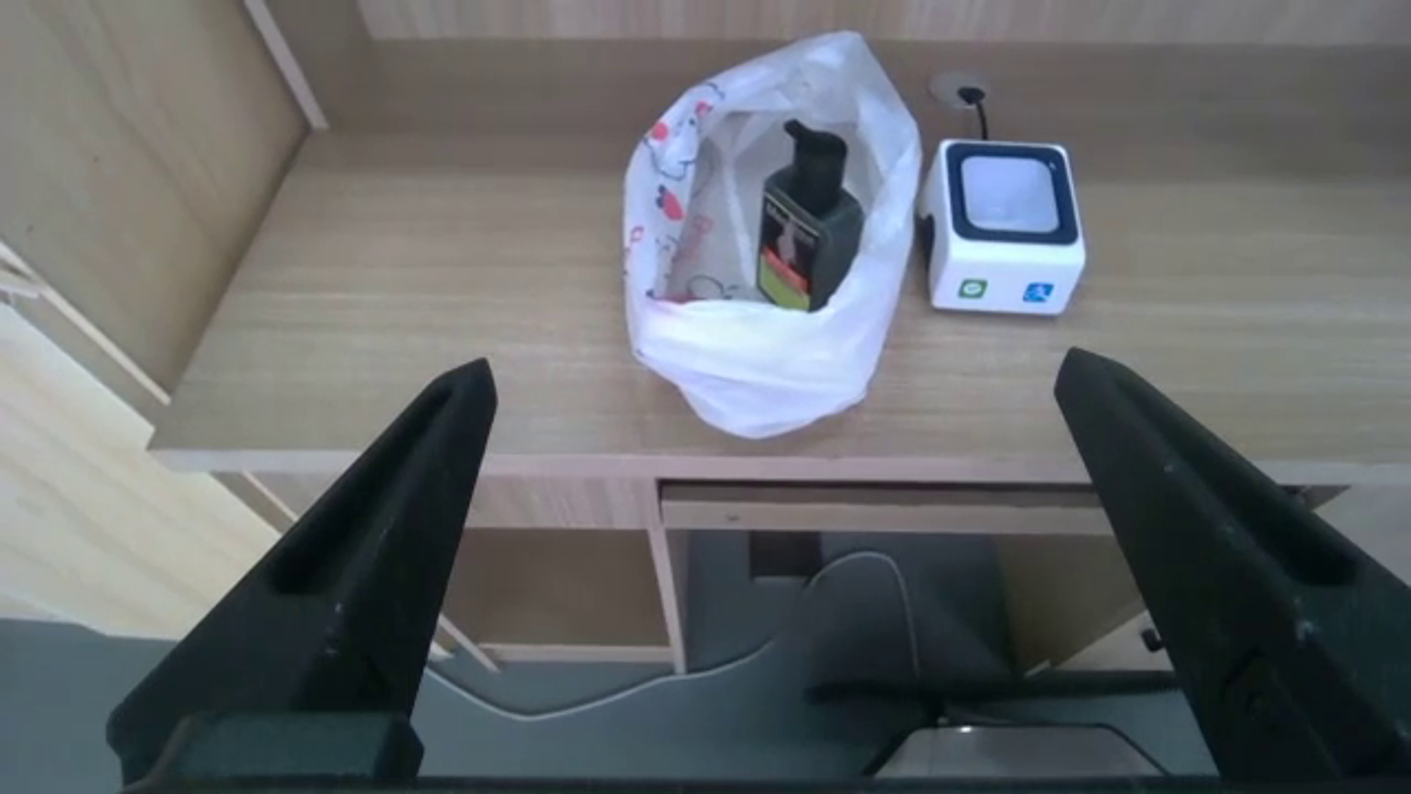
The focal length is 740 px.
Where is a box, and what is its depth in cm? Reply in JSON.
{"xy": [1006, 254], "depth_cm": 49.2}
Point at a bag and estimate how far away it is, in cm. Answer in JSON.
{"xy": [772, 365], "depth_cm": 42.8}
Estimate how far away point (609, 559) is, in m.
1.056
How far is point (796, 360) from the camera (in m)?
0.427
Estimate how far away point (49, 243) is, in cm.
43.2
